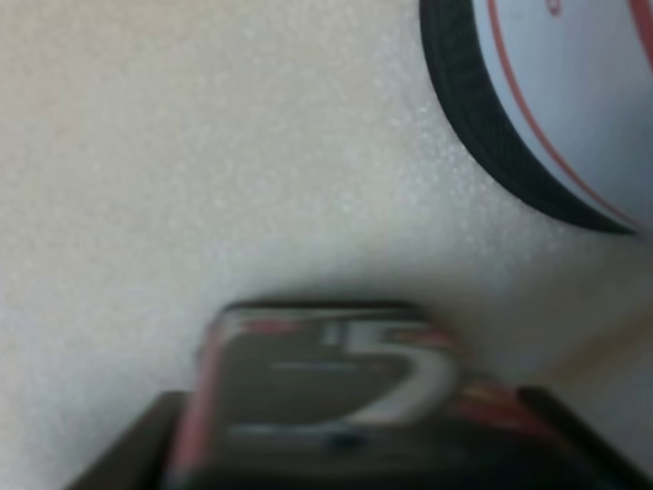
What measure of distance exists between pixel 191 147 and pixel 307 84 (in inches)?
0.94

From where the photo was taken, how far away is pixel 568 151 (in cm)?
9.7

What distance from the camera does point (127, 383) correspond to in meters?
0.141

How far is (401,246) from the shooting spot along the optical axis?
141 mm

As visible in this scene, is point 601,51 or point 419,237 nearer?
point 601,51

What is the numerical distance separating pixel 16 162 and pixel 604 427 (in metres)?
0.122

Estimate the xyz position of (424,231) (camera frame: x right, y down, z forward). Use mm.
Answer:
(18, -3, 141)

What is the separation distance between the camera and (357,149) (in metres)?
0.138

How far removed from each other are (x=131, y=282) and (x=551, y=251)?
0.079 metres

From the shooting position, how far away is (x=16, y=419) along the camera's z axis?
141 millimetres

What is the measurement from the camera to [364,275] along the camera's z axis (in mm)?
142

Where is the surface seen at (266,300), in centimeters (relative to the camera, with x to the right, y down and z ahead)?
(-1.1, 1.0, 14.1)

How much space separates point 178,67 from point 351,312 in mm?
54

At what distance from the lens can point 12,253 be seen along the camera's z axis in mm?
137

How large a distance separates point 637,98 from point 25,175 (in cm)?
10.4

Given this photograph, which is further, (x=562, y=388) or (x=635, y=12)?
(x=562, y=388)

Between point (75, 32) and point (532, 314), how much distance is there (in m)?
0.098

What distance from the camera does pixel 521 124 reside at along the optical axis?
106mm

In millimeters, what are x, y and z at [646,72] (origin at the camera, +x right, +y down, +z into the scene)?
(29, -16, 70)

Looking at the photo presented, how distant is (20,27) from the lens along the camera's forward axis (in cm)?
13.2

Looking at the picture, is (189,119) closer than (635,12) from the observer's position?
No
